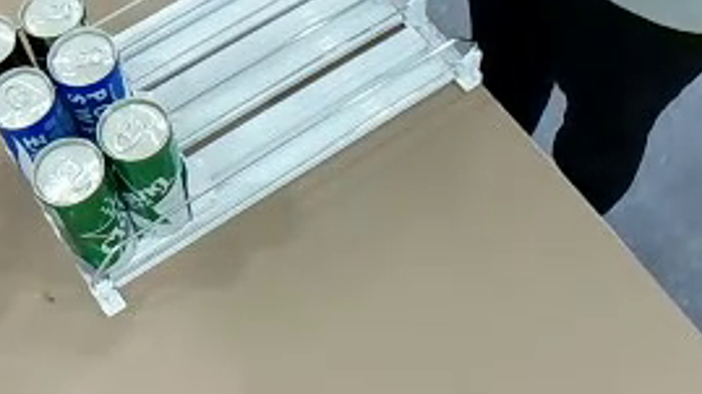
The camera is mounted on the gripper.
Question: If the dark Pepsi can at [84, 71] were pushed to the left in the image, would it end up nearer the photo's centre?
Answer: no

Question: If the picture were flipped upside down, would the dark Pepsi can at [84, 71] be above the green can at [79, 202]?
Answer: no

Question: Does the green can at [79, 202] fall inside the left half of the frame?
Answer: yes

